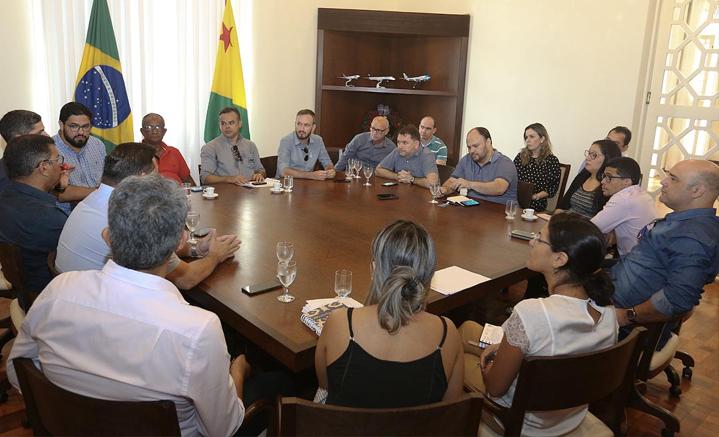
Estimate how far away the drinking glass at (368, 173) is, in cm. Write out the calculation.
Edges: (369, 164), (365, 185)
True size across the view: about 18.0 cm
Size in pixels = sqrt((369 - 365)^2 + (185 - 164)^2) = 21 px
Focal length: about 550 px
Distance = focal length * true size / size in pixels = 550 * 18.0 / 21 = 471.4 cm
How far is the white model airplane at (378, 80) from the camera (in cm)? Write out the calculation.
Edges: (364, 77), (394, 81)
True size across the view: about 38.5 cm
Size in pixels = sqrt((394 - 364)^2 + (81 - 77)^2) = 30 px
Distance = focal length * true size / size in pixels = 550 * 38.5 / 30 = 705.8 cm
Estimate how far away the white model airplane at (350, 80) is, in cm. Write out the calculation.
Edges: (338, 77), (360, 77)
True size across the view: about 28.0 cm
Size in pixels = 360 - 338 = 22 px
Distance = focal length * true size / size in pixels = 550 * 28.0 / 22 = 700.0 cm
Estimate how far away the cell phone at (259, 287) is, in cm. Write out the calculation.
Edges: (242, 292), (281, 283)
True size across the view: about 16.4 cm
Size in pixels = sqrt((281 - 242)^2 + (292 - 283)^2) = 40 px
Distance = focal length * true size / size in pixels = 550 * 16.4 / 40 = 225.5 cm
